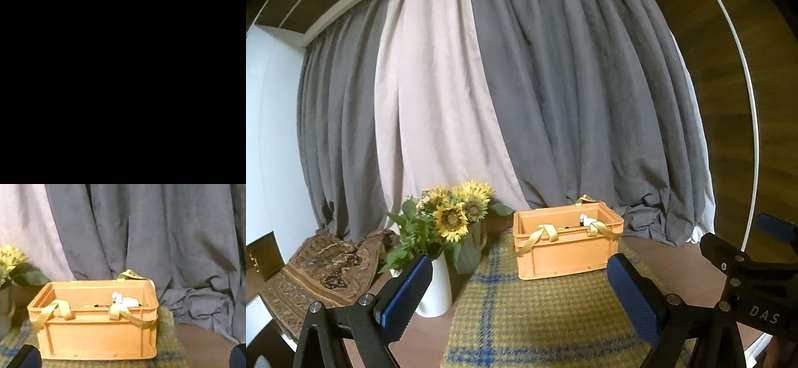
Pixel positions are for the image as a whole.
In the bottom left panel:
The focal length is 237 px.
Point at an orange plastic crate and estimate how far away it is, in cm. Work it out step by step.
Pixel: (95, 325)
Edge pixels: (33, 323), (158, 318)
Size in the image = sqrt((158 - 33)^2 + (323 - 318)^2) = 125 px
True size ≈ 27.5 cm
Depth = focal length * true size / size in the image = 237 * 27.5 / 125 = 52.1 cm
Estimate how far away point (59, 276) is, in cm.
73.7
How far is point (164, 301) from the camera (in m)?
0.74
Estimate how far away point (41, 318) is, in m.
0.48
